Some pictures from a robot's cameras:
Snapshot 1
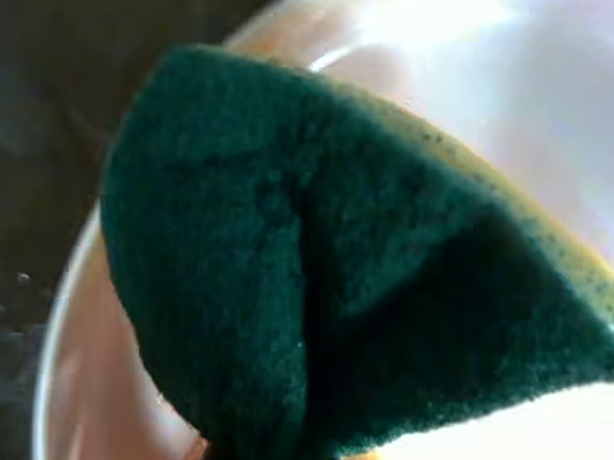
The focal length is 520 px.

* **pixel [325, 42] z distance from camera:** 10.5 centimetres
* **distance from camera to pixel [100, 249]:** 9.8 centimetres
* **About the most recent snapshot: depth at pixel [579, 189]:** 13.4 centimetres
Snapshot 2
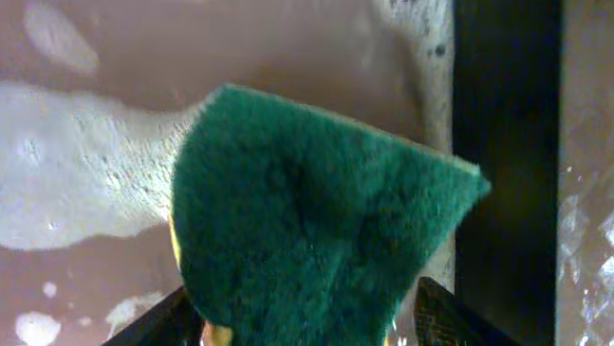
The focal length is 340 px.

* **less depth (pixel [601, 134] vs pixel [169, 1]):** pixel [169, 1]
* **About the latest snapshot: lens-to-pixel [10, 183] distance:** 9.4 centimetres
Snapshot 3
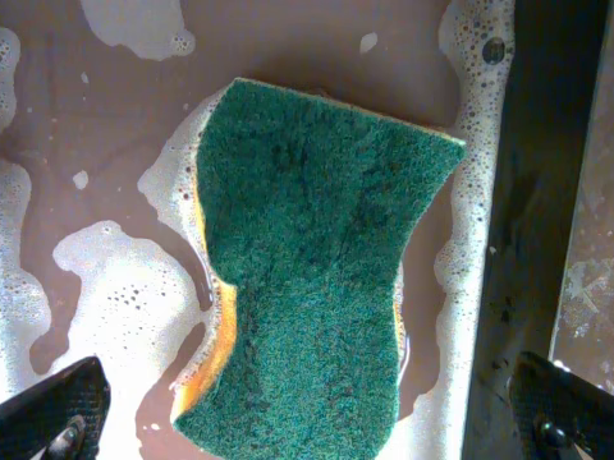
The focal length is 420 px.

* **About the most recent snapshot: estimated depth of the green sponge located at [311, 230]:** 11.1 centimetres
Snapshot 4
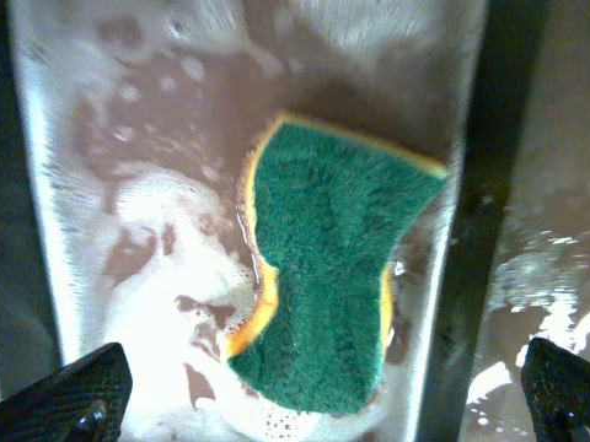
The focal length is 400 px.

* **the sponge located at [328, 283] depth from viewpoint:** 15.4 centimetres
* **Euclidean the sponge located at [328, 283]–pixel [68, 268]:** 11.7 centimetres
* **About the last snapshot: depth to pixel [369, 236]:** 14.7 centimetres
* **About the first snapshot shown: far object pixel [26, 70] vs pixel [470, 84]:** pixel [470, 84]
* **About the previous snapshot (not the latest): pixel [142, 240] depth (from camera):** 13.9 centimetres
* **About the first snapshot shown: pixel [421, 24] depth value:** 11.0 centimetres
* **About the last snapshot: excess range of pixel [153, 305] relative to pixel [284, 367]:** 2.5 centimetres
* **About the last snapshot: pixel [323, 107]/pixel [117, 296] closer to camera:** pixel [323, 107]
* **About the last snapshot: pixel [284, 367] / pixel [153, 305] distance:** 6.9 centimetres
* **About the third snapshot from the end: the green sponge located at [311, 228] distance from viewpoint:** 8.5 centimetres
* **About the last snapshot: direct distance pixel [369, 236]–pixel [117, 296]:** 11.9 centimetres
